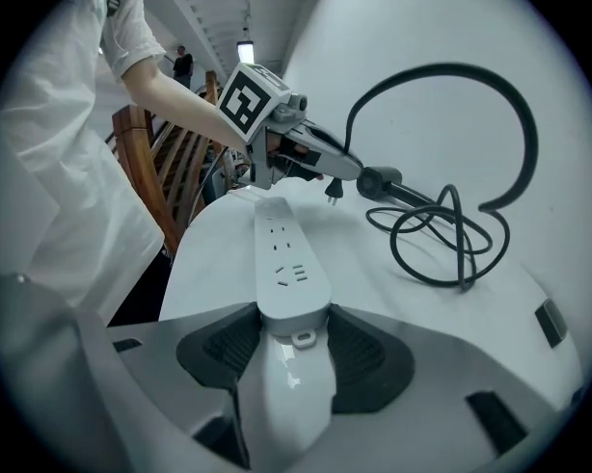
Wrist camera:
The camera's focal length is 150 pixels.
additional distance the plug near x=335, y=190 beyond point x=285, y=132	8.1 centimeters
farther from lens, point x=294, y=223 or point x=195, y=181	Point x=195, y=181
